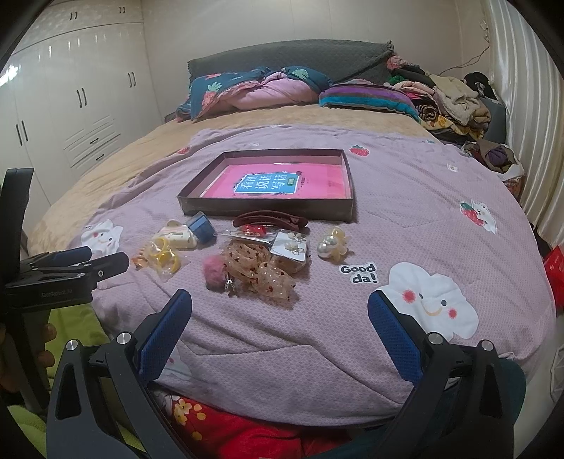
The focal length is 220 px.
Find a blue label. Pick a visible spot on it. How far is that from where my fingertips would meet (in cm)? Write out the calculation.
Where the fingertips would meet: at (281, 291), depth ≈ 12.9 cm
Blue label: at (277, 182), depth ≈ 42.8 cm
Ahead = object depth - fingertip depth = 42.8 - 12.9 = 29.9 cm
Right of the fingertips ≈ -0.7 cm
Down from the fingertips ≈ -13.6 cm
Distance = sqrt(ahead^2 + right^2 + down^2) = sqrt(29.9^2 + (-0.7)^2 + (-13.6)^2) = 32.9 cm
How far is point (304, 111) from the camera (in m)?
1.051
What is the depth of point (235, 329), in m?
0.216
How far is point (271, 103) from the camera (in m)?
1.252
